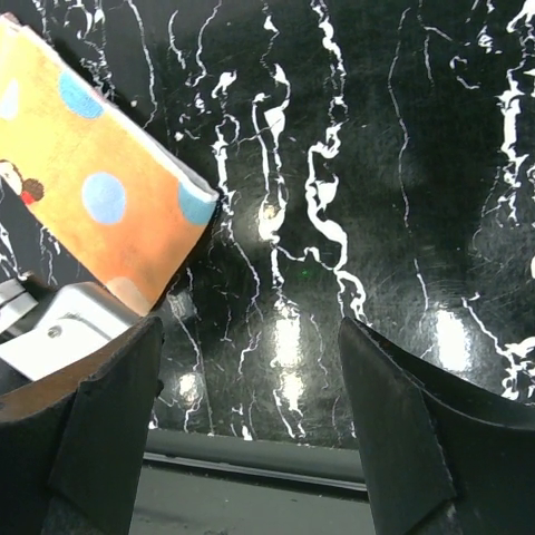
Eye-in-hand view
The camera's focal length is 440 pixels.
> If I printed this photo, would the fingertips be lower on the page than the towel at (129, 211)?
Yes.
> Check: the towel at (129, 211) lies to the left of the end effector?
Yes.
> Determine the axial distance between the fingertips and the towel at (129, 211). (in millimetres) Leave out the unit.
186
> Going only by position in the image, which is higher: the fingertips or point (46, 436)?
The fingertips.
